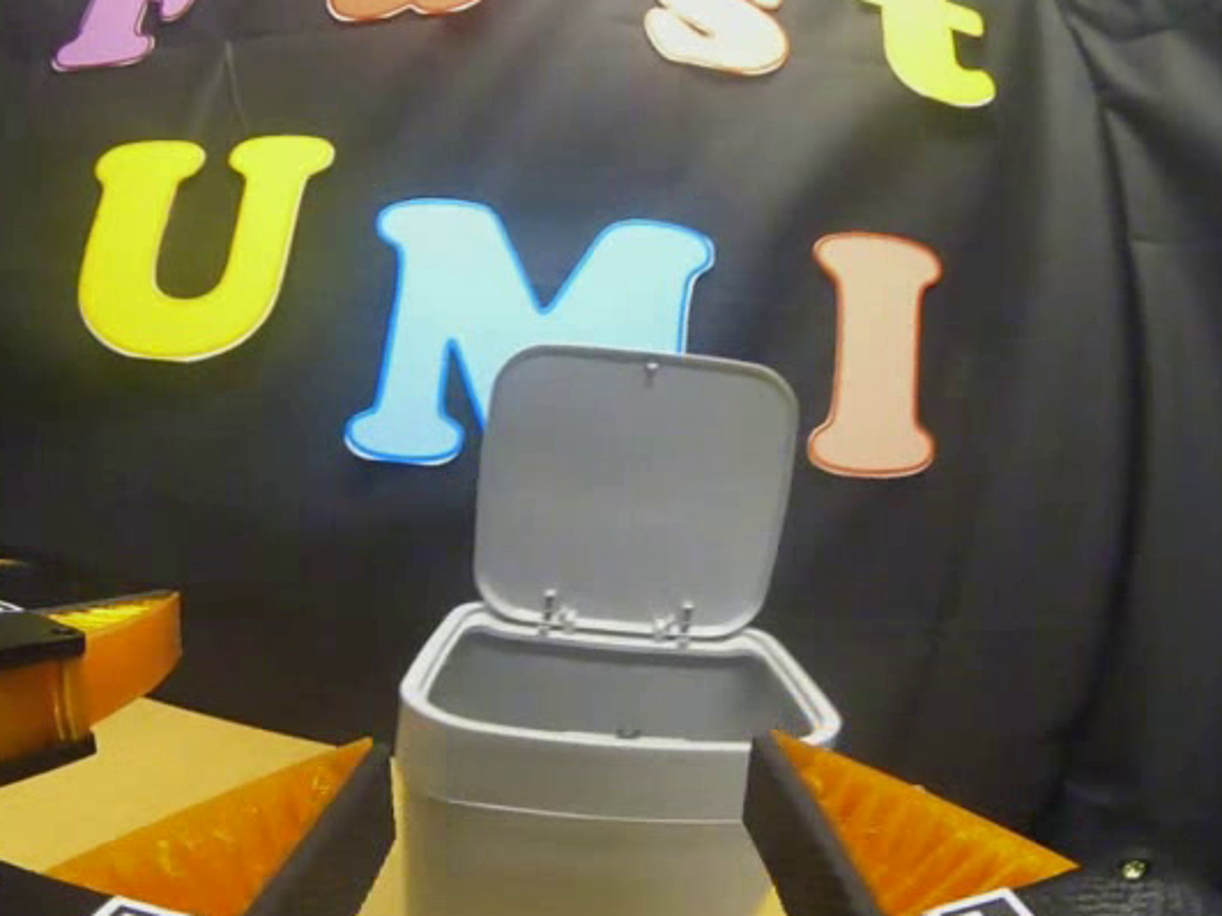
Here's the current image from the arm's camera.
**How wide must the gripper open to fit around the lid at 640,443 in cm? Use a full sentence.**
To fit around the lid at 640,443, the fingers should spread 19.1 centimeters.

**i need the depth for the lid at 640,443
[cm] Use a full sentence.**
Along the camera's viewing axis, the lid at 640,443 is 43.9 centimeters out.

